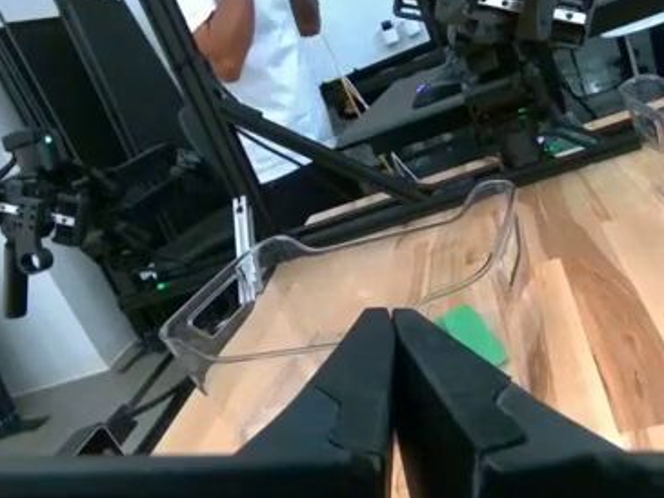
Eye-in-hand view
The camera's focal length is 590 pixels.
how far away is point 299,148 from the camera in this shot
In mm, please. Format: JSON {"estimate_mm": 771}
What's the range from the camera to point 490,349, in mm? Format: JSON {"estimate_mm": 396}
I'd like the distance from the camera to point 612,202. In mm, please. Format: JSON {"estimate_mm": 585}
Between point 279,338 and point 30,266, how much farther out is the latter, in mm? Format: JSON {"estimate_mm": 171}
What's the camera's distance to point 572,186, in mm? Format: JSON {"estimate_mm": 669}
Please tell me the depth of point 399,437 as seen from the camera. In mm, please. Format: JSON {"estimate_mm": 93}
